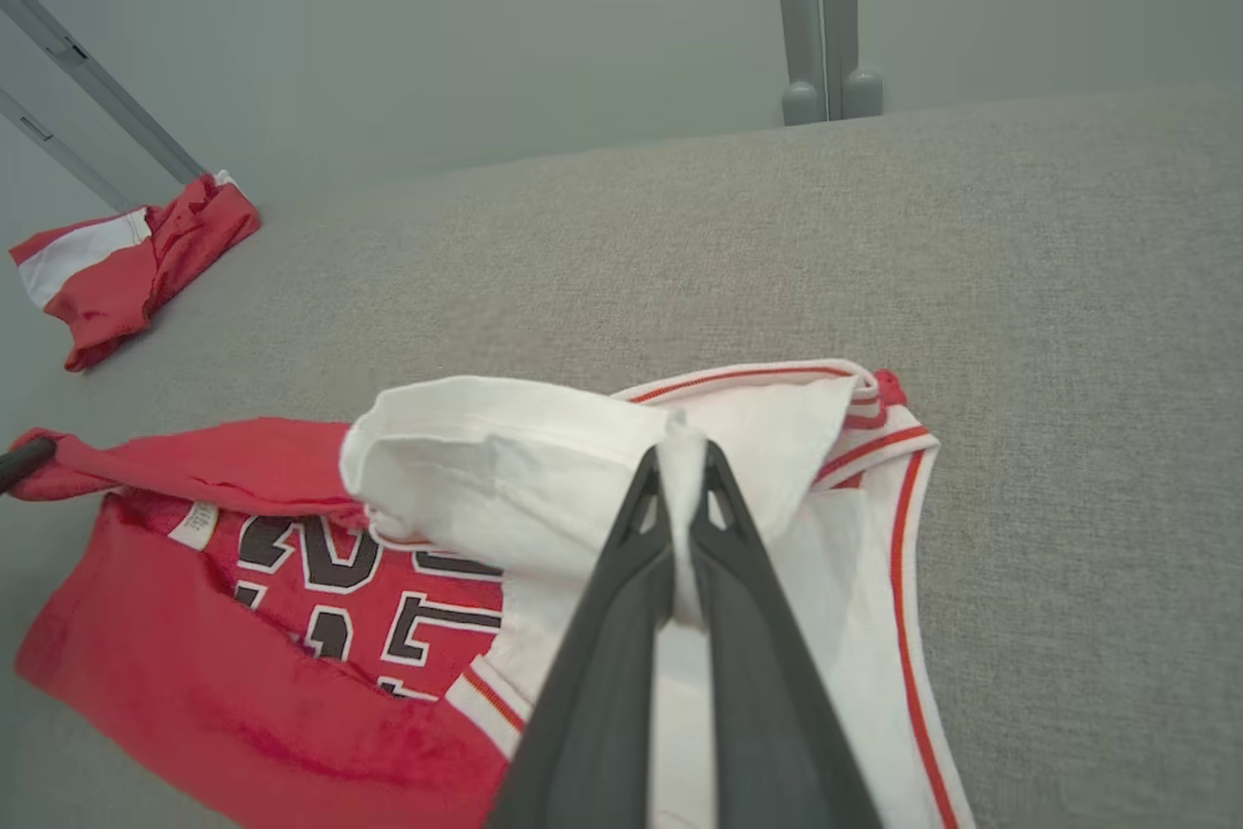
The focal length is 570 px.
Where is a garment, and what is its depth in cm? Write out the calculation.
Location: (107, 266)
Edges: (44, 309), (249, 203)
Size in pixels = sqrt((249 - 44)**2 + (309 - 203)**2) = 231 px
True size ~ 19.6 cm
Distance = focal length * true size / size in pixels = 570 * 19.6 / 231 = 48.4 cm
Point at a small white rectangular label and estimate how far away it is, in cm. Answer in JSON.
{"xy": [195, 531], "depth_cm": 28.4}
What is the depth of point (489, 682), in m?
0.189
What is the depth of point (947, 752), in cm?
15.4
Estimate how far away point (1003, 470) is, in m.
0.191
